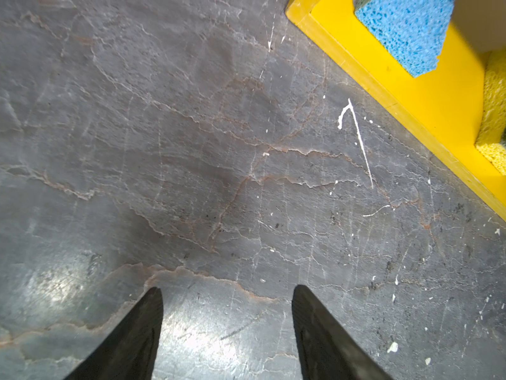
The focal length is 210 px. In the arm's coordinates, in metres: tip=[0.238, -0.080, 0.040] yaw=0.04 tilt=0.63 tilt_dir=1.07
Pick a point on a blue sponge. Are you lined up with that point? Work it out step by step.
Blue sponge: at (407, 24)
Spot straight below the gripper: (206, 277)
Offset right in the image ≈ 0.139 m
Offset up in the image ≈ 0.159 m
Image right, in the arm's axes = (cos(yaw), sin(yaw)) = (cos(0.04), sin(0.04)) = (0.999, 0.040)
Image up, in the arm's axes = (-sin(yaw), cos(yaw)) = (-0.040, 0.999)
Move = offset right * image right + offset up * image up = 0.139 * (0.999, 0.040) + 0.159 * (-0.040, 0.999) = (0.133, 0.164) m
Target = tip + move = (0.238, -0.080) + (0.133, 0.164) = (0.371, 0.084) m
Length of the move = sqrt(0.133^2 + 0.164^2) = 0.211 m
Lined up (within 0.02 m)? 0.211 >= 0.02, so no
